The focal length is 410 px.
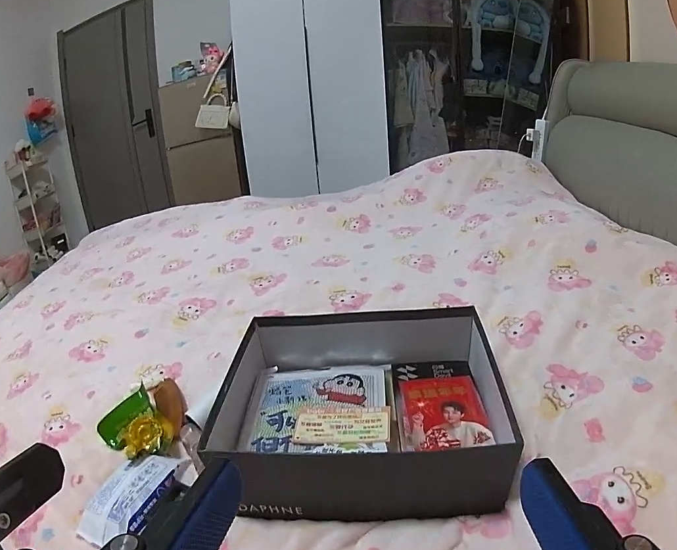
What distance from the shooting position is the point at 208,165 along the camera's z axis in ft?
7.426

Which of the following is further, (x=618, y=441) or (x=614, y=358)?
(x=614, y=358)

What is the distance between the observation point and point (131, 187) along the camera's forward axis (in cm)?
277.1

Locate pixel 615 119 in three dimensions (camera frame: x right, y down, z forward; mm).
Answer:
(837, -542, 997)

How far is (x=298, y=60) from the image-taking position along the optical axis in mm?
1946

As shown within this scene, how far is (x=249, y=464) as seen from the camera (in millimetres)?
332

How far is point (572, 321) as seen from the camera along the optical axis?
545 mm

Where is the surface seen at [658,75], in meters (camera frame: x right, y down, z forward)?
(0.821, -0.601, 0.745)

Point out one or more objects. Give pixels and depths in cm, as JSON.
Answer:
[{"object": "white tissue pack", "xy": [125, 493], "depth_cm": 37.3}, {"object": "green snack packet", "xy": [121, 420], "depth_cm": 49.6}, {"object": "dark grey open box", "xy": [280, 343], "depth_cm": 55.5}]

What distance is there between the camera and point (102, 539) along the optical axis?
0.325 meters

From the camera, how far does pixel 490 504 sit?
33.4 centimetres

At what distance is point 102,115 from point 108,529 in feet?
10.130

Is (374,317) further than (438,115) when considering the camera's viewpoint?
No

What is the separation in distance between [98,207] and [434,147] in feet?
8.324

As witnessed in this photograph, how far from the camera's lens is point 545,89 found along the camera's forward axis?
187.0 centimetres

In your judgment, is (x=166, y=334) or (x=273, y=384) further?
(x=166, y=334)

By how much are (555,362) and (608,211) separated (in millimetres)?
696

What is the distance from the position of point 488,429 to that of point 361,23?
2.088 metres
